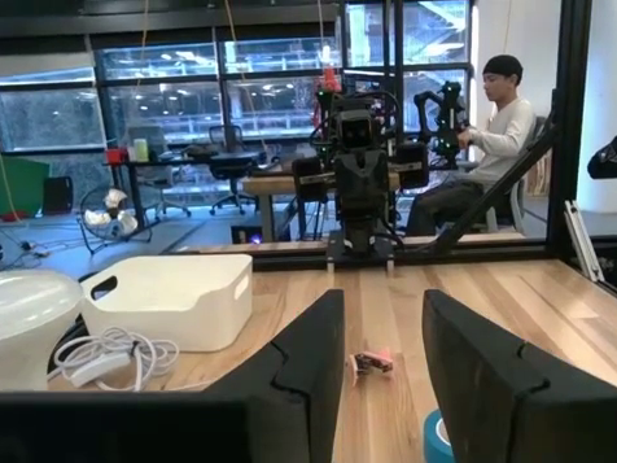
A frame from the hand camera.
Would a gripper nudging the white lamp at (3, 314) straight to the image's closest side edge push it right or left? Answer in JSON.
Answer:
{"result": "left"}
Turning the photo upside down by spinning it 180 degrees, on which side would the white lamp appear, right or left? Answer in JSON.
Answer:
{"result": "right"}
Is a small rightward camera yaw a good way to centre the white plug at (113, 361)? Answer in JSON.
Answer:
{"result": "no"}
To bring the camera into contact with one of the white plug or the white lamp, which needs more travel? Answer in JSON.
Answer:
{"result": "the white plug"}
